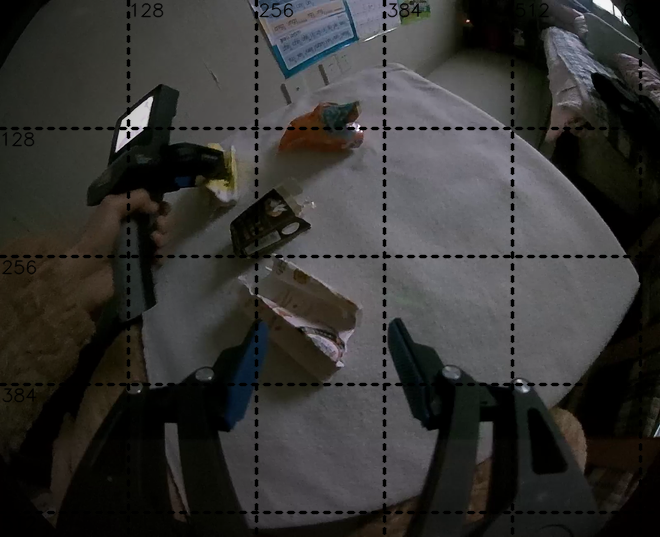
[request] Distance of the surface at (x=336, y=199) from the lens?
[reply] 25.4 centimetres.
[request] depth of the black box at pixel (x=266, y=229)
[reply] 23.0 centimetres.
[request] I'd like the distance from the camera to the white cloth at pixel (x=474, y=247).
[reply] 18.9 centimetres.
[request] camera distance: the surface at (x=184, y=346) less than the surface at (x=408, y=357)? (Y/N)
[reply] N.
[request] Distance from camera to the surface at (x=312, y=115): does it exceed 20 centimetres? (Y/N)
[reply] Y.
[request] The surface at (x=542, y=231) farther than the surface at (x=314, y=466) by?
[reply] 3.0 centimetres.
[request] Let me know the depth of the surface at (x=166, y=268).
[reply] 28.6 centimetres.
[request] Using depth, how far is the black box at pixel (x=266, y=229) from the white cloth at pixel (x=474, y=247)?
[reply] 18.5 centimetres.
